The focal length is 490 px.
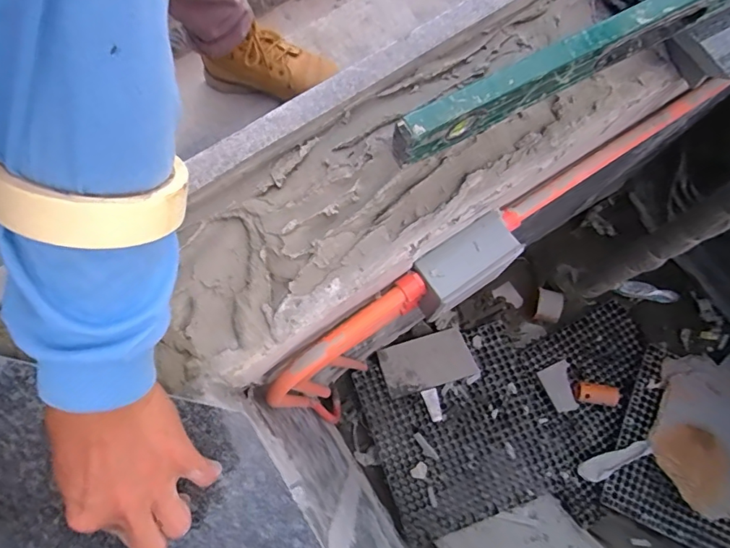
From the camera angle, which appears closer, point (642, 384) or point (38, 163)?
point (38, 163)

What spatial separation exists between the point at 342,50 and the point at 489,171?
0.666m

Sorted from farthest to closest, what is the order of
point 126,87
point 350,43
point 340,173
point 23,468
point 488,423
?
1. point 488,423
2. point 350,43
3. point 340,173
4. point 23,468
5. point 126,87

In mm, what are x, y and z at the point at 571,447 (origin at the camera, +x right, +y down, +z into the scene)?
(620, 522, 1464)

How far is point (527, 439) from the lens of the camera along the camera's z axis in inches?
57.06

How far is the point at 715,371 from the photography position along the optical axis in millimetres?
1526

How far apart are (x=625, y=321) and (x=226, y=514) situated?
61.82 inches

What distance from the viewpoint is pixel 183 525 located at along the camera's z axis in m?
0.339

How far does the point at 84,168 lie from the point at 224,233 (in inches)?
10.68

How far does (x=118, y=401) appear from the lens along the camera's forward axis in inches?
12.24

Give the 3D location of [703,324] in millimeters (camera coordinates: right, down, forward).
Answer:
(1113, 167, 1603)

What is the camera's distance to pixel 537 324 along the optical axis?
62.34 inches

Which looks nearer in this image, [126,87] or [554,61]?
[126,87]

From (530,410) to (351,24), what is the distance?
3.825ft

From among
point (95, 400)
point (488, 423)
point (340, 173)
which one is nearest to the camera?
point (95, 400)

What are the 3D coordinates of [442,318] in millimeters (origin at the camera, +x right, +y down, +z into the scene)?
(242, 139, 1521)

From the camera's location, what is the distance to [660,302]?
5.270ft

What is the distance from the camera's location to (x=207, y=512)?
1.263 ft

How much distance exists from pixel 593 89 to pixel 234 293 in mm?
437

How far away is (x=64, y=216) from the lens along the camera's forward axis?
21.8cm

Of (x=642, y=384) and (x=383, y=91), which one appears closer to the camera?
(x=383, y=91)

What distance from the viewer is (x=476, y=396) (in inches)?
58.75
